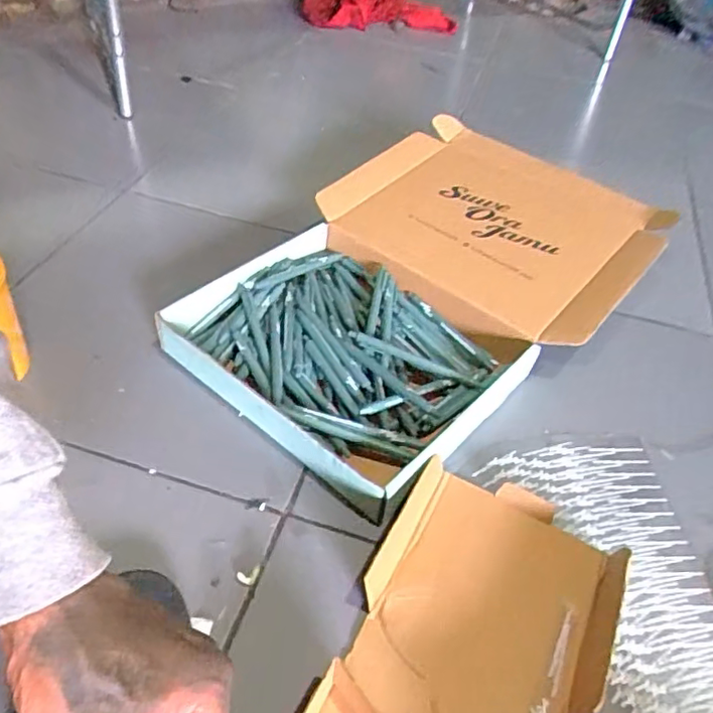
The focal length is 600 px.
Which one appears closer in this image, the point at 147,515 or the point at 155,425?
the point at 147,515

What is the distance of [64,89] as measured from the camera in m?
1.047

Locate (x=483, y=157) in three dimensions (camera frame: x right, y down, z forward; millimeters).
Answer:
(169, -263, 799)

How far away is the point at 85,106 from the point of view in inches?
40.18

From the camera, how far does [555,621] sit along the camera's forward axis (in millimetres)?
468

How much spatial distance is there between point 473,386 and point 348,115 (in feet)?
2.905

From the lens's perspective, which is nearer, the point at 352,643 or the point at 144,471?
the point at 352,643

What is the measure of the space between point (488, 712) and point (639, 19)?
4.541ft

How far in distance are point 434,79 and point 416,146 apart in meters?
0.626

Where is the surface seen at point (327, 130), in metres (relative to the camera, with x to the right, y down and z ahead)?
(-0.062, -0.486, 1.298)

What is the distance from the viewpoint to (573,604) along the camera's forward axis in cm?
47.8

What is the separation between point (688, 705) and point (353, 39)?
1325 mm

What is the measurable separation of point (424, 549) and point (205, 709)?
26.4 cm

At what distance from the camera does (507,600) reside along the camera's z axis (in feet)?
1.565

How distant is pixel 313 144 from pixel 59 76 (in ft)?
1.615

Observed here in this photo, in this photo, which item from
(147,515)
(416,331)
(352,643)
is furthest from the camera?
(416,331)

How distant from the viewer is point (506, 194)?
0.746 m

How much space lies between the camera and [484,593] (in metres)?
0.480

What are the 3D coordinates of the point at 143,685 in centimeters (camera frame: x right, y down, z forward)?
(-8.7, 13.4, 24.6)

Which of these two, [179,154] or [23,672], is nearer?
[23,672]

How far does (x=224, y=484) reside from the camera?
0.532 meters

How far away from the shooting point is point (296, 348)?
0.616 m

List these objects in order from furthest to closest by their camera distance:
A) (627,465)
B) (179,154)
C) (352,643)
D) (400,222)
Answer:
(179,154), (400,222), (627,465), (352,643)
